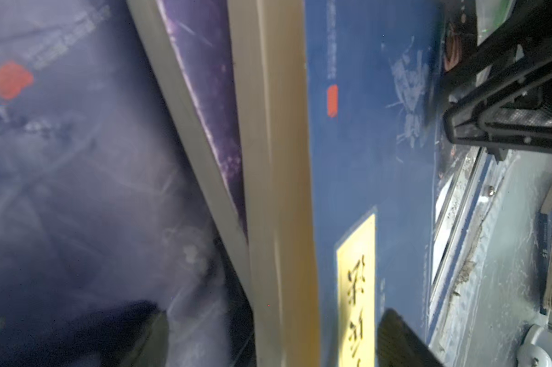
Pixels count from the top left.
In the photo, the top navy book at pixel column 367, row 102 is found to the right of the gripper.
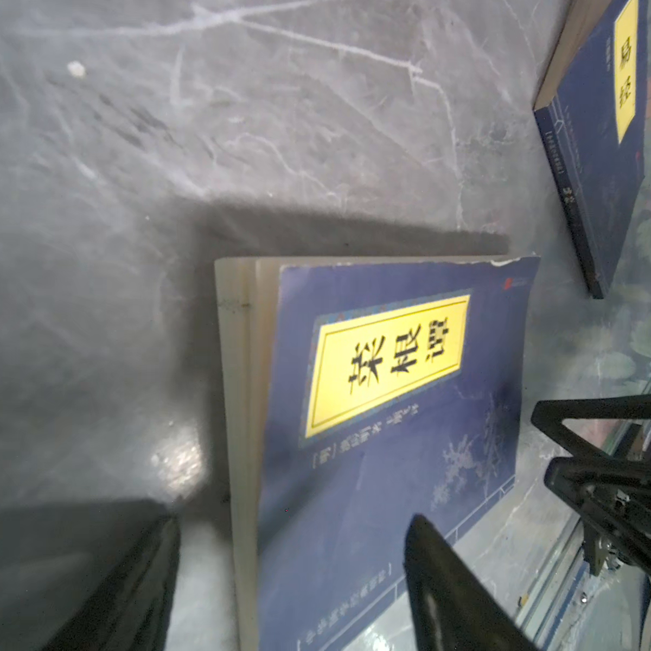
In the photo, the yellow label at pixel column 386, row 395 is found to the right of the gripper.
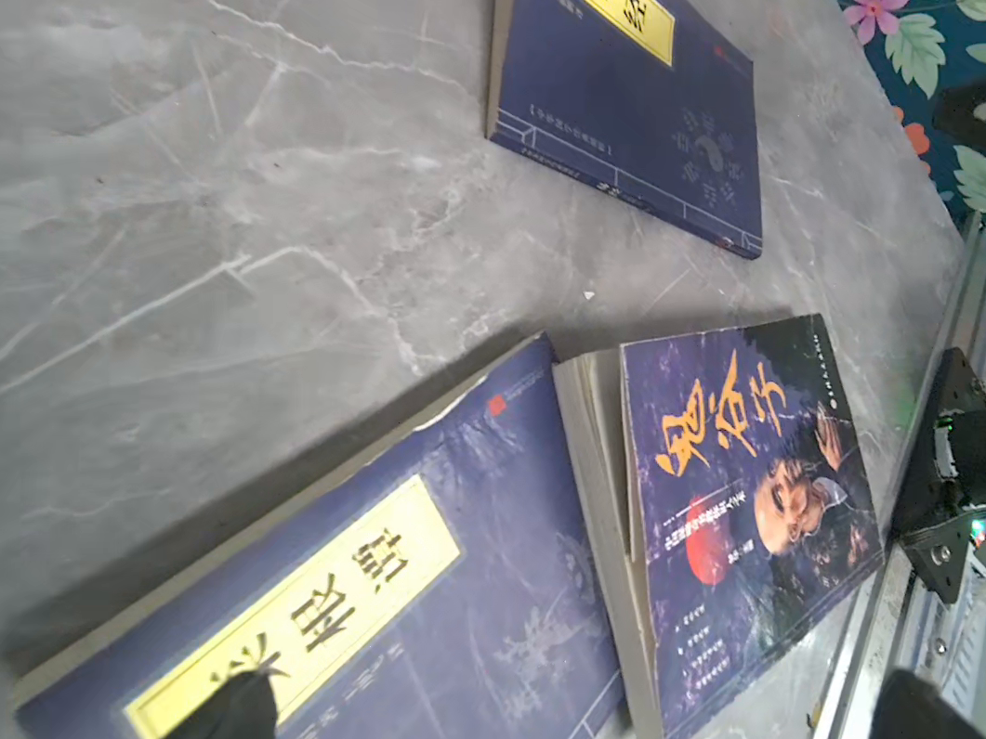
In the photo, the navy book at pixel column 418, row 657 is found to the left of the gripper.
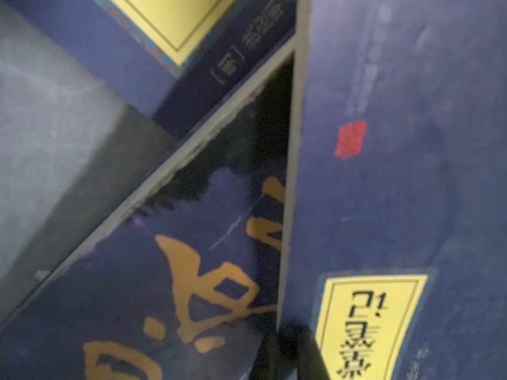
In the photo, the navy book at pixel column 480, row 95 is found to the right of the gripper.
